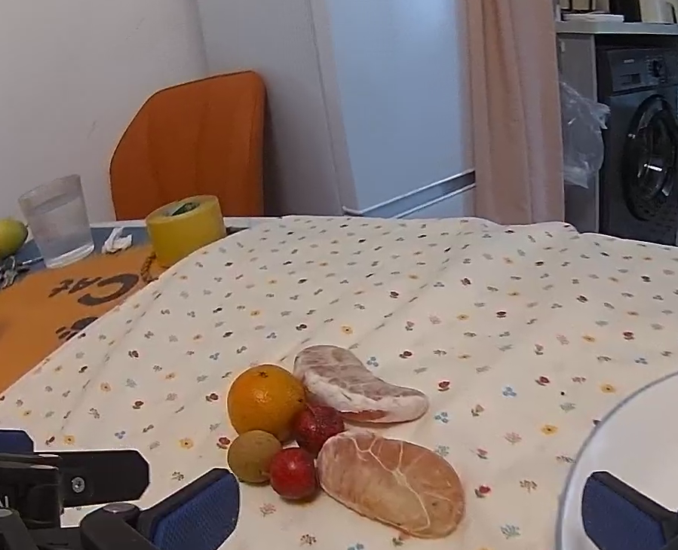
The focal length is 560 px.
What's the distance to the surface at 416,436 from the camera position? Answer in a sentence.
The distance between the lens and the surface at 416,436 is 264 millimetres.

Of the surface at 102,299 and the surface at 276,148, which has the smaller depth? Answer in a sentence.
Looking at the surface at 102,299 and the surface at 276,148, the camera sits closer to the surface at 102,299.

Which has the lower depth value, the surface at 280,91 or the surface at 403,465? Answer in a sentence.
Of the surface at 280,91 and the surface at 403,465, nearest the camera position is the surface at 403,465.

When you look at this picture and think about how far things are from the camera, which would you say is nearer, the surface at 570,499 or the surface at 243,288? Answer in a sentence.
The nearer to the camera, of the surface at 570,499 and the surface at 243,288, is the surface at 570,499.

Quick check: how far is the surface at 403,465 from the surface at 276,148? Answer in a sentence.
From the surface at 403,465 to the surface at 276,148 it is 1003 millimetres.

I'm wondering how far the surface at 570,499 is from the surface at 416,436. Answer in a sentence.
Taking depth into account, the surface at 416,436 and the surface at 570,499 are 105 millimetres apart.

